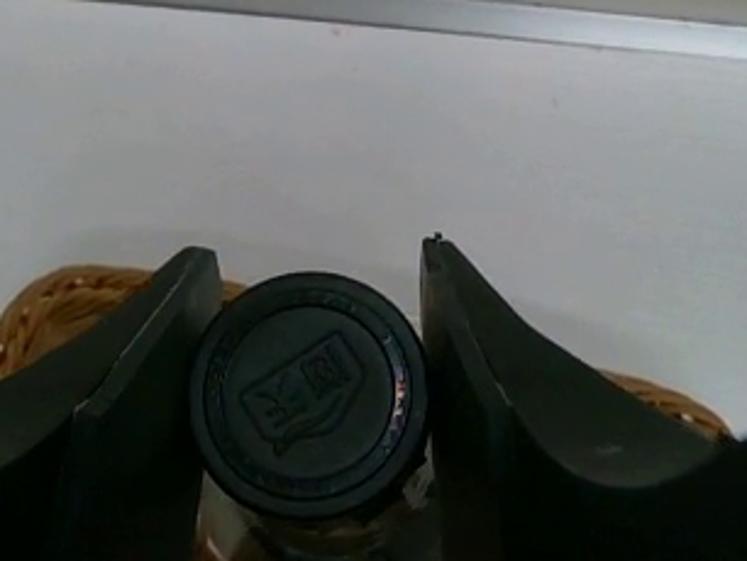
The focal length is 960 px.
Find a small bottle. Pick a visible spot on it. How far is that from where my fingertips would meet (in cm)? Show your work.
Where the fingertips would meet: at (318, 267), depth ≈ 14.9 cm
Small bottle: at (311, 376), depth ≈ 11.5 cm
Ahead = object depth - fingertip depth = 11.5 - 14.9 = -3.4 cm
Right of the fingertips ≈ 0.0 cm
Down from the fingertips ≈ 0.9 cm
Distance = sqrt(ahead^2 + right^2 + down^2) = sqrt((-3.4)^2 + 0.0^2 + 0.9^2) = 3.5 cm
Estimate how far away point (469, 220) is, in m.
0.450
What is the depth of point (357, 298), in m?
0.120
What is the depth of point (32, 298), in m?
0.385
